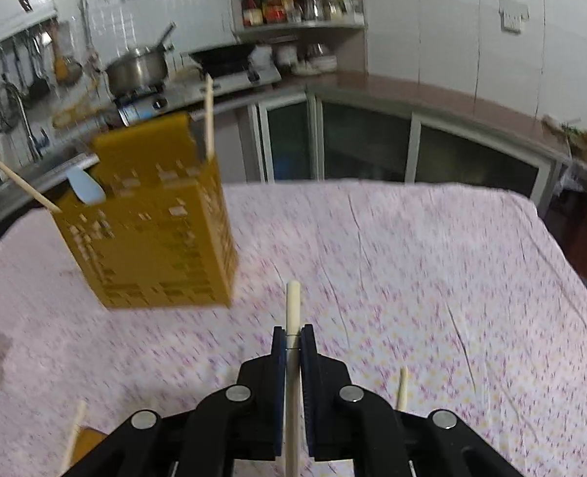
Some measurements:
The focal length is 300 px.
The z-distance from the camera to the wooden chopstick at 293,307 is 12.4 centimeters.
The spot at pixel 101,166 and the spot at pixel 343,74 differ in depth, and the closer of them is the spot at pixel 101,166.
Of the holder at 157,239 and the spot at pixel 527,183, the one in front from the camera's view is the holder at 157,239.
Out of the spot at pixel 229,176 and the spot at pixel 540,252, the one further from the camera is the spot at pixel 229,176.
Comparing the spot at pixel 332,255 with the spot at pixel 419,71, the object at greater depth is the spot at pixel 419,71.
